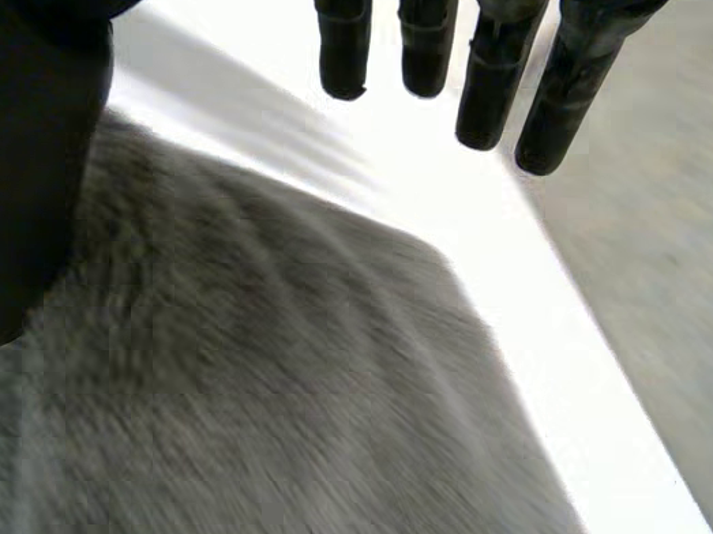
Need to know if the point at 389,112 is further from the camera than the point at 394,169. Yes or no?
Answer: yes
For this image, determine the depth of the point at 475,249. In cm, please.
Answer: around 48 centimeters
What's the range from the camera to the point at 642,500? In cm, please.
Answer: around 42 centimeters
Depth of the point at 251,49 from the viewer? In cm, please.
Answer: around 39 centimeters
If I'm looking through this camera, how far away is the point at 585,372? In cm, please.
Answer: around 50 centimeters
